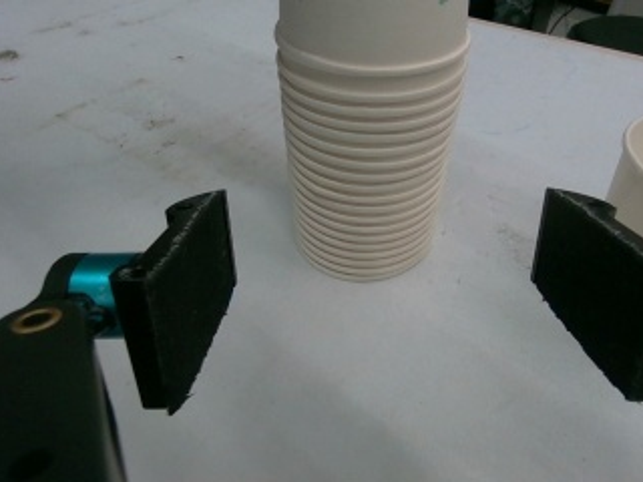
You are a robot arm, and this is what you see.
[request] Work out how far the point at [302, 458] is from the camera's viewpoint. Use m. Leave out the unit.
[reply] 0.151
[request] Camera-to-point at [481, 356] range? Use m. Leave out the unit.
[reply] 0.175
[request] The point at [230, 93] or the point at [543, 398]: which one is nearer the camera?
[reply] point at [543, 398]
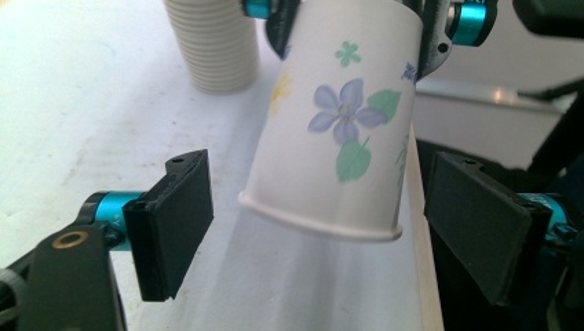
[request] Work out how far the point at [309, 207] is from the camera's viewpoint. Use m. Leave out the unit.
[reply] 0.099
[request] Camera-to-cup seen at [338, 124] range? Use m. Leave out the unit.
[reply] 0.100
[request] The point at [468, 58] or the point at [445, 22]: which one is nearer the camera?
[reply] point at [445, 22]
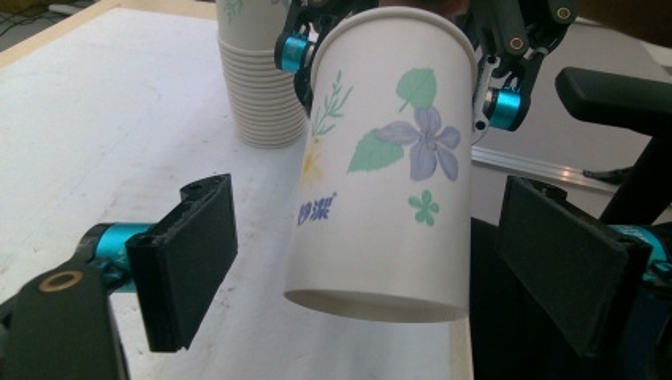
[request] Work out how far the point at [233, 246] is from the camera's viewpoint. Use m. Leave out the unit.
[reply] 0.105
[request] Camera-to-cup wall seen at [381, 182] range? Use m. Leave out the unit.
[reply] 0.090
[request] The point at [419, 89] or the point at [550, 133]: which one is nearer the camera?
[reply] point at [419, 89]
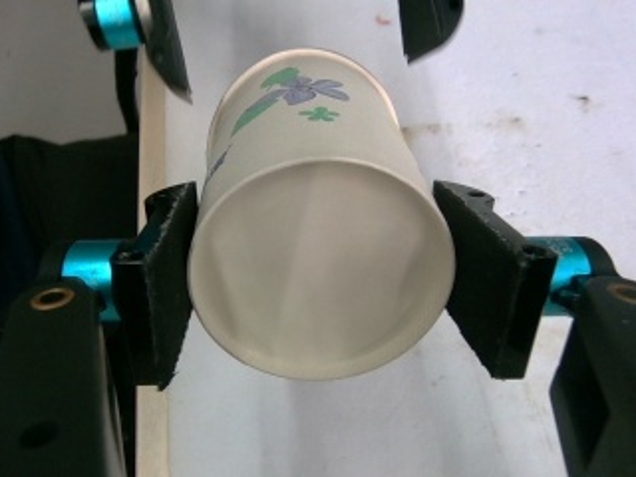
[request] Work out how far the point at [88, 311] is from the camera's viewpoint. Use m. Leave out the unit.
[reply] 0.061
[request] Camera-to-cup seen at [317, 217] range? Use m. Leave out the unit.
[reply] 0.081
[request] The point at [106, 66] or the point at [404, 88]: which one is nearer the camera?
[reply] point at [404, 88]
